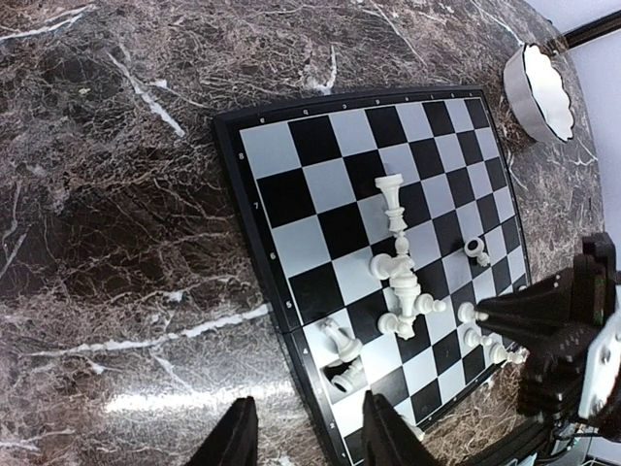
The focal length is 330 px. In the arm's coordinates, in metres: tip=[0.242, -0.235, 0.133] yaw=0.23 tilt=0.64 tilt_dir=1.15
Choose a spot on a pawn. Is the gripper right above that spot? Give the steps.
Pawn: at (347, 347)
Spot straight below the gripper: (231, 333)
Error right in the image ≈ 0.067 m
Error up in the image ≈ -0.008 m
Image right, in the arm's axes = (cos(yaw), sin(yaw)) = (cos(0.23), sin(0.23)) = (0.974, 0.228)
Image up, in the arm's axes = (-sin(yaw), cos(yaw)) = (-0.228, 0.974)
Move = error right × image right + error up × image up = 0.067 × (0.974, 0.228) + (-0.008) × (-0.228, 0.974) = (0.067, 0.007) m
Goal = tip + move = (0.242, -0.235) + (0.067, 0.007) = (0.309, -0.228) m
Distance to move = √(0.067² + 0.007²) = 0.067 m
Lined up (within 0.02 m)? 0.067 ≥ 0.02, so no
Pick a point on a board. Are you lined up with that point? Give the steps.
Board: at (305, 160)
Spot straight below the gripper: (231, 333)
Error right in the image ≈ 0.045 m
Error up in the image ≈ 0.111 m
Image right, in the arm's axes = (cos(yaw), sin(yaw)) = (cos(0.23), sin(0.23)) = (0.974, 0.228)
Image up, in the arm's axes = (-sin(yaw), cos(yaw)) = (-0.228, 0.974)
Move = error right × image right + error up × image up = 0.045 × (0.974, 0.228) + 0.111 × (-0.228, 0.974) = (0.019, 0.118) m
Goal = tip + move = (0.242, -0.235) + (0.019, 0.118) = (0.261, -0.117) m
Distance to move = √(0.019² + 0.118²) = 0.120 m
Lined up (within 0.02 m)? 0.120 ≥ 0.02, so no
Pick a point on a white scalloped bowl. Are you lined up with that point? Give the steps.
White scalloped bowl: at (529, 97)
Spot straight below the gripper: (231, 333)
Error right in the image ≈ 0.320 m
Error up in the image ≈ 0.224 m
Image right, in the arm's axes = (cos(yaw), sin(yaw)) = (cos(0.23), sin(0.23)) = (0.974, 0.228)
Image up, in the arm's axes = (-sin(yaw), cos(yaw)) = (-0.228, 0.974)
Move = error right × image right + error up × image up = 0.320 × (0.974, 0.228) + 0.224 × (-0.228, 0.974) = (0.261, 0.291) m
Goal = tip + move = (0.242, -0.235) + (0.261, 0.291) = (0.503, 0.056) m
Distance to move = √(0.261² + 0.291²) = 0.391 m
Lined up (within 0.02 m)? 0.391 ≥ 0.02, so no
